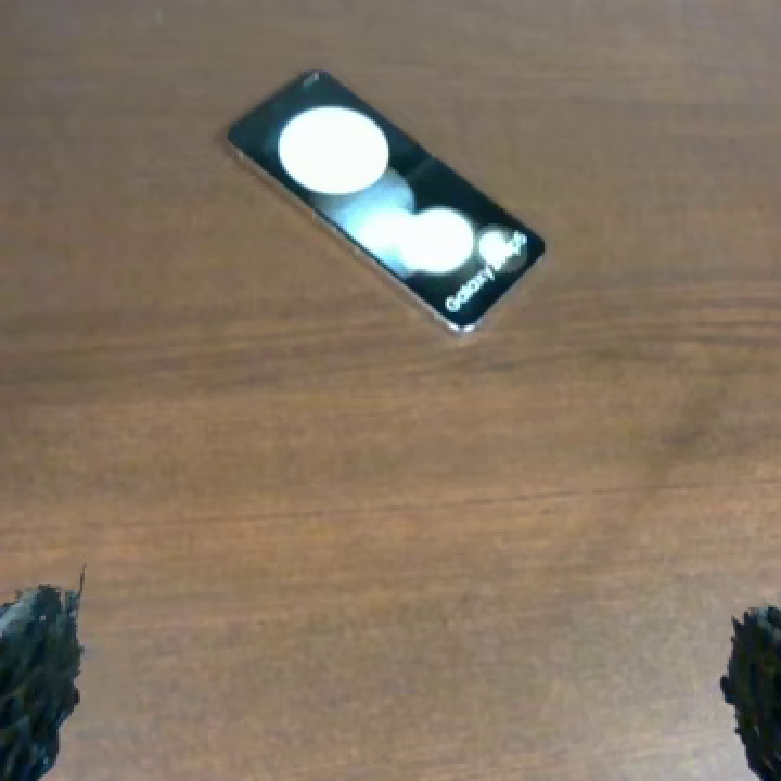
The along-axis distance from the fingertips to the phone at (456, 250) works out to 27 cm.
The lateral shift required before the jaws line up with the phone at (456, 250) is 2 cm right.
